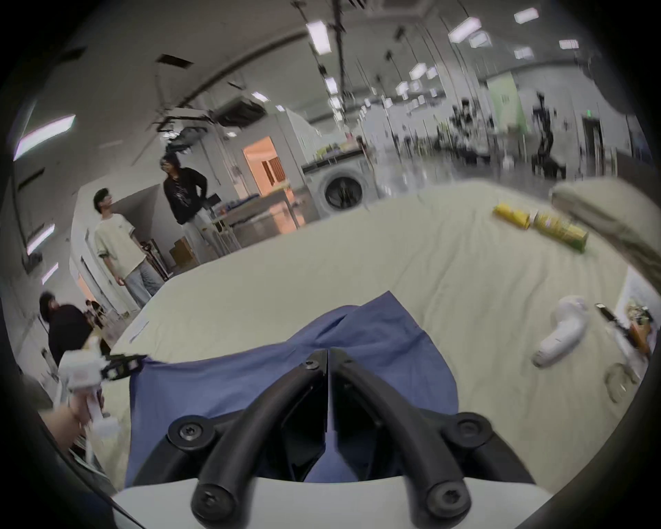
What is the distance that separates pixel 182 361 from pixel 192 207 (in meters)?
2.058

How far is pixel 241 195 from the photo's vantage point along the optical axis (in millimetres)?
5911

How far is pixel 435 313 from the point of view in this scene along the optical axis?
26.7 centimetres

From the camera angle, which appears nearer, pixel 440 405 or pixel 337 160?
pixel 440 405

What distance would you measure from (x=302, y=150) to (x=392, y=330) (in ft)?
22.146

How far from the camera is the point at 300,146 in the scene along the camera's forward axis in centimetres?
561.6

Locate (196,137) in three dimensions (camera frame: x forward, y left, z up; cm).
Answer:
(430.3, 420.2, 399.8)

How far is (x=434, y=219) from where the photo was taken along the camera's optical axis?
1.662ft

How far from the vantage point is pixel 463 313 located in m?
0.244

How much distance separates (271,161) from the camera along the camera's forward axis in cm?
592.0

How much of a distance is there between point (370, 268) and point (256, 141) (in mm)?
7132

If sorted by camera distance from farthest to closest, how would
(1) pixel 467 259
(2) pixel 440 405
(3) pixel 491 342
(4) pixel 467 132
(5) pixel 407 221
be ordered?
(4) pixel 467 132
(5) pixel 407 221
(1) pixel 467 259
(3) pixel 491 342
(2) pixel 440 405

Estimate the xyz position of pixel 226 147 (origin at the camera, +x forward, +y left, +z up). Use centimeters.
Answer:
(530.2, 358.1, 400.6)

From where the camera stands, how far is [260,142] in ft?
18.215

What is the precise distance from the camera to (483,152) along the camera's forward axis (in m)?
2.876

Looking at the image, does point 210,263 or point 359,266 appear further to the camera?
point 210,263

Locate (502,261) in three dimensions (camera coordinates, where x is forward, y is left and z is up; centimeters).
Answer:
(28.5, -33.4, 0.7)

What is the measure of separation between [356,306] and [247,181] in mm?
7262

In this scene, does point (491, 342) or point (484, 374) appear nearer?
point (484, 374)

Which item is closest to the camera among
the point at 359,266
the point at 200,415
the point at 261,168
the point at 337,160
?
the point at 200,415

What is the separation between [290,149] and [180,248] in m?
4.583

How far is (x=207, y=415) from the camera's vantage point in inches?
8.78

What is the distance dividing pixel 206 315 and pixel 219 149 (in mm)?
6744
